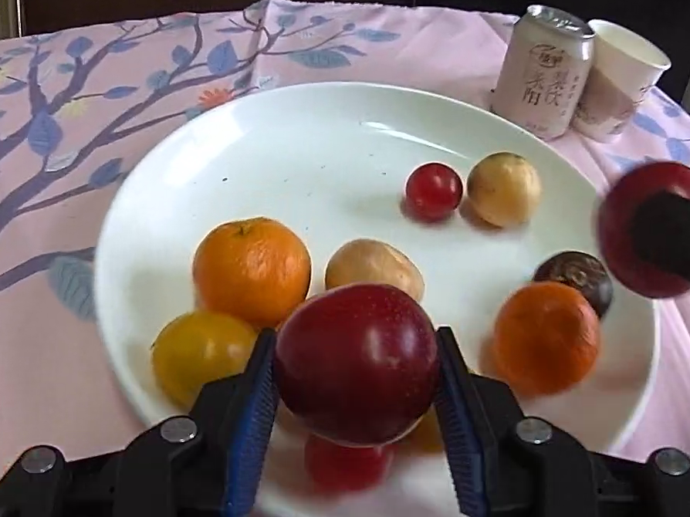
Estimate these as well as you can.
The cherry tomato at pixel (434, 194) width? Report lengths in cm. ~3.1 centimeters
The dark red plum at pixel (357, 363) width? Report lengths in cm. ~3.6 centimeters
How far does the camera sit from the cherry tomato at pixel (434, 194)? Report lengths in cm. ~24.0 centimeters
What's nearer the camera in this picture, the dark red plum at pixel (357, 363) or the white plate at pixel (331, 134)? the dark red plum
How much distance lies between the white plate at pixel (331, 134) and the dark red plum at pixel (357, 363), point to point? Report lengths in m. ~0.209 meters
